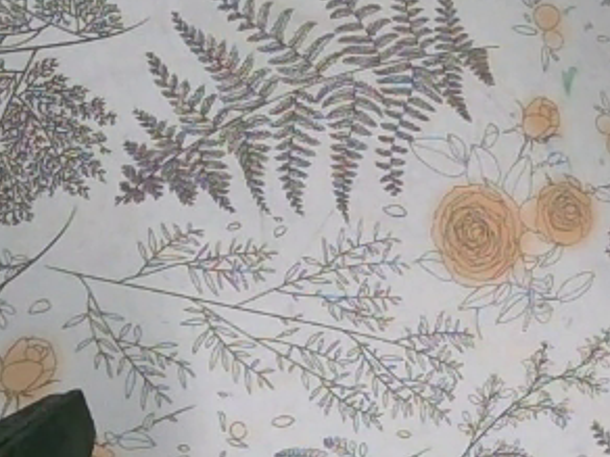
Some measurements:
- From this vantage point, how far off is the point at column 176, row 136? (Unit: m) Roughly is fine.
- Looks like 0.32m.
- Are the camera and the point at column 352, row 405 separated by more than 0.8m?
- no
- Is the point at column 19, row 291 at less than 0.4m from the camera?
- yes
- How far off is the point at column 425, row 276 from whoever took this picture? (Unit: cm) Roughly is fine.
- 34cm.
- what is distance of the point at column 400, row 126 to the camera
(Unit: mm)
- I'd say 348mm.
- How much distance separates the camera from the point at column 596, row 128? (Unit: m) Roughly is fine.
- Approximately 0.38m.
